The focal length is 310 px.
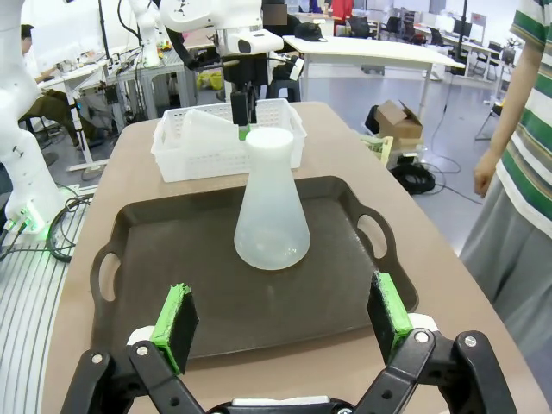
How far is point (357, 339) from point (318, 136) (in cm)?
49.9

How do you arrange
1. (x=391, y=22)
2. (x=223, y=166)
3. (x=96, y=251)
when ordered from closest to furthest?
1. (x=96, y=251)
2. (x=223, y=166)
3. (x=391, y=22)

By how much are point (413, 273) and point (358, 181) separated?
226 millimetres

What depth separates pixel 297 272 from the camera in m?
0.409

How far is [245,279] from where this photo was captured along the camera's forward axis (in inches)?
15.75

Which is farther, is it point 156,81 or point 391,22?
point 391,22

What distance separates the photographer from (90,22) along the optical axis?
179.5 cm

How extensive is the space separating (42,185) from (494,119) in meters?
4.435

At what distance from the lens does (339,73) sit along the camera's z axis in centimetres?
429.8

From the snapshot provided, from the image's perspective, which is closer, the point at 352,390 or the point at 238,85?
the point at 352,390

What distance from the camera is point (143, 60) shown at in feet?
6.448

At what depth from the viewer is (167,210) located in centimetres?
49.0

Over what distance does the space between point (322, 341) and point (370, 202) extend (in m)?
0.277

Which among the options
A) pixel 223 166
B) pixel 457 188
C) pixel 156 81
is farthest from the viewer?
pixel 156 81

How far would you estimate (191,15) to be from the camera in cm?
41.1

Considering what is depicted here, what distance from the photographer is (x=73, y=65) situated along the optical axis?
1.864 meters

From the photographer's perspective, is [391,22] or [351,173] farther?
[391,22]

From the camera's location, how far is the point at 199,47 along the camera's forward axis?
1945 mm

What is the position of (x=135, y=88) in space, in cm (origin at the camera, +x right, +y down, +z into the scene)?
(-115.7, -103.2, 223.9)

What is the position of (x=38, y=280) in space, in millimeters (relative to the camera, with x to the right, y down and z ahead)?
(-539, 150, 547)

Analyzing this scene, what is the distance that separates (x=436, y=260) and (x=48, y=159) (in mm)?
3410

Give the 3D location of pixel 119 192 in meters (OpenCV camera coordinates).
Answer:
(-0.308, -0.042, 0.558)

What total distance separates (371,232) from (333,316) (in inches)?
6.30
